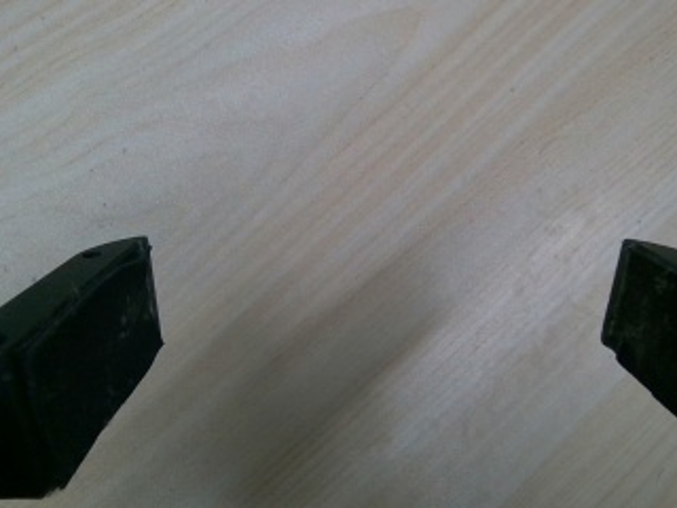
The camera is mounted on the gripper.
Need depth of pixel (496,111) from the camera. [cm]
14.4 centimeters.
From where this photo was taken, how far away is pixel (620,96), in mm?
152 millimeters.
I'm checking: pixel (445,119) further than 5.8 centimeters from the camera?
Yes.
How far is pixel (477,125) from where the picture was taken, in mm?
142 millimeters.
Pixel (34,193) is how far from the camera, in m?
0.121 meters.
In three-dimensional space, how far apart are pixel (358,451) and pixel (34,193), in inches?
4.4 inches.
